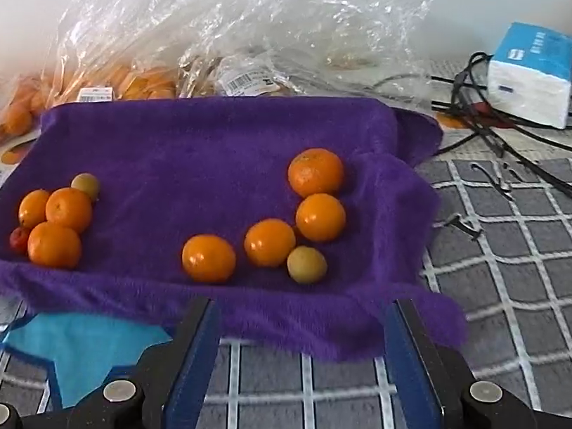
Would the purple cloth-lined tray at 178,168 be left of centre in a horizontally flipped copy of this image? no
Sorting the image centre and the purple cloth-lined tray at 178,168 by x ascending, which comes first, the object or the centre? the object
